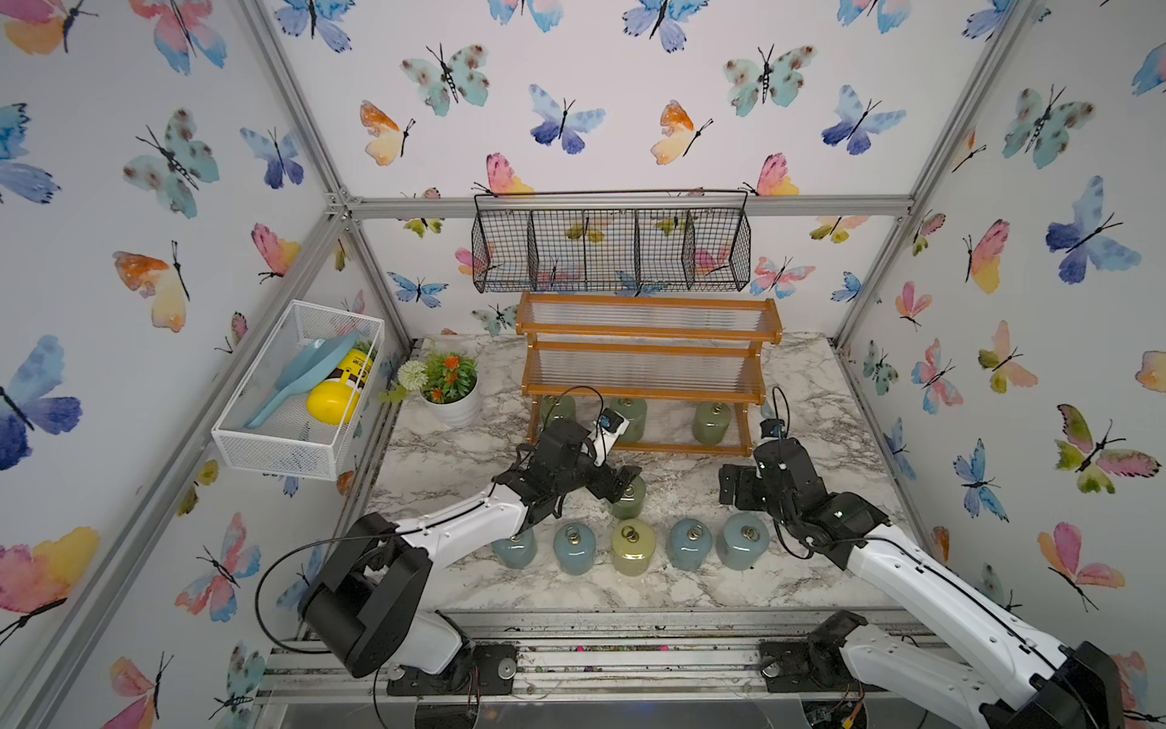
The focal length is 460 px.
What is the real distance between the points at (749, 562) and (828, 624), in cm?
18.4
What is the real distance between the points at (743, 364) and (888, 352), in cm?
36.9
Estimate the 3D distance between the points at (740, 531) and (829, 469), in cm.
32.2
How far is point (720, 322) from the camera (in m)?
1.218
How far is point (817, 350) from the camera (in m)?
1.223
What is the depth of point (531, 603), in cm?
82.5
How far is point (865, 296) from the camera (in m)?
1.128
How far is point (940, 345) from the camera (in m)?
0.912
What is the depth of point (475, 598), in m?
0.832
